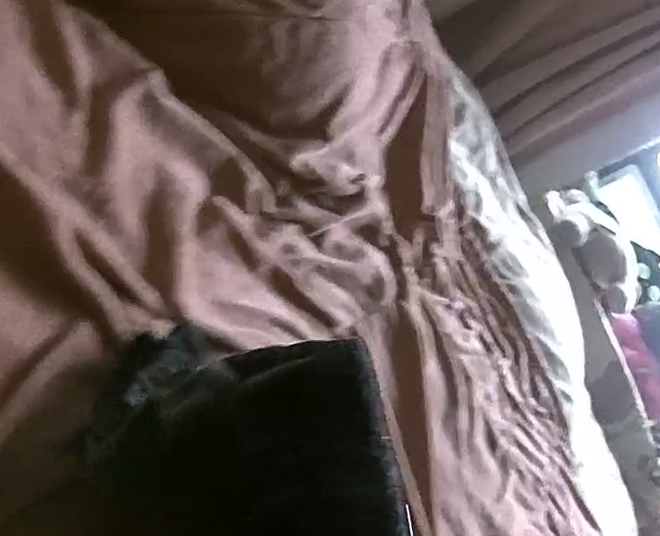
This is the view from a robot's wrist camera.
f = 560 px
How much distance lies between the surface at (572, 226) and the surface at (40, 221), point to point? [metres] roughly 1.557 m
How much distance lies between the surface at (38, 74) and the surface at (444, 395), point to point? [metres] roughly 0.457 m
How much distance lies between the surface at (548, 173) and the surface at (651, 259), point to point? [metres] roughly 0.847 m
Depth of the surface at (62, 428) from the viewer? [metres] roughly 0.196 m
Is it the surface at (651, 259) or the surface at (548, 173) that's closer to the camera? the surface at (548, 173)
